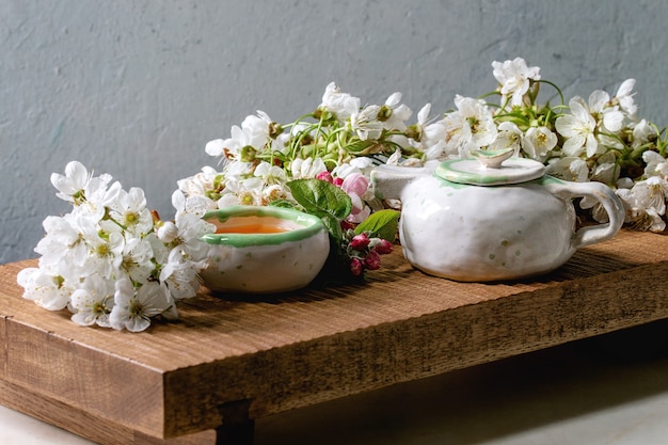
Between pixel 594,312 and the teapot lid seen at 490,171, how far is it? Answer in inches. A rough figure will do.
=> About 5 inches.
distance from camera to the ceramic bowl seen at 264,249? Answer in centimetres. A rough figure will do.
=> About 115 centimetres.
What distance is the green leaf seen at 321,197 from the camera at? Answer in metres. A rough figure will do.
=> About 1.24 metres.
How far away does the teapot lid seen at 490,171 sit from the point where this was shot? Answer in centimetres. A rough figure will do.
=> About 121 centimetres.
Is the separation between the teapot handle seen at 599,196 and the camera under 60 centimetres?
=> No.
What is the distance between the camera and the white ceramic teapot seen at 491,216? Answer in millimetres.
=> About 1185 millimetres.
